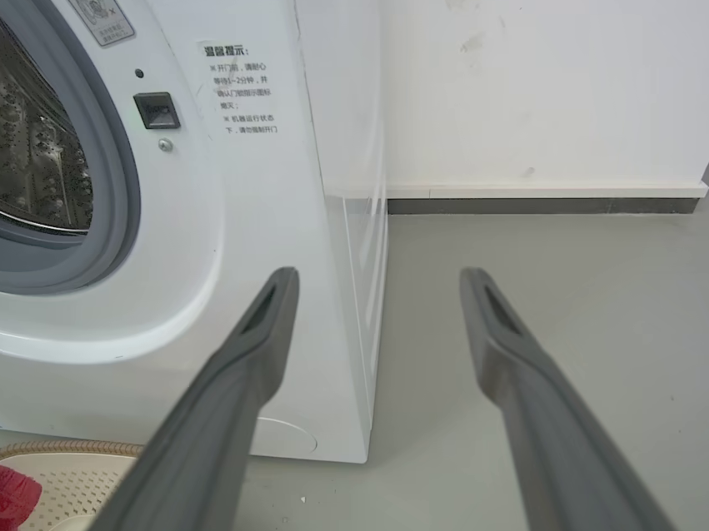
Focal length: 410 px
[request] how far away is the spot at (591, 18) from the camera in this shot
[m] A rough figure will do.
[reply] The camera is 0.67 m from the spot at (591, 18).
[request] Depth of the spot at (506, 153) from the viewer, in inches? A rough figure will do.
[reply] The depth is 33 in.
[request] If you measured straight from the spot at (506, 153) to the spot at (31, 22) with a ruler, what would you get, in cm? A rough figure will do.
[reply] I get 81 cm.
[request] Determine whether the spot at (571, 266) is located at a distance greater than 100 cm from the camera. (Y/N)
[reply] N
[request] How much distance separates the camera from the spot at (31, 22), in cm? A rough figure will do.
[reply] About 23 cm.
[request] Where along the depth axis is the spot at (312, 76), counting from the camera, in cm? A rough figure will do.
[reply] Maybe 23 cm.
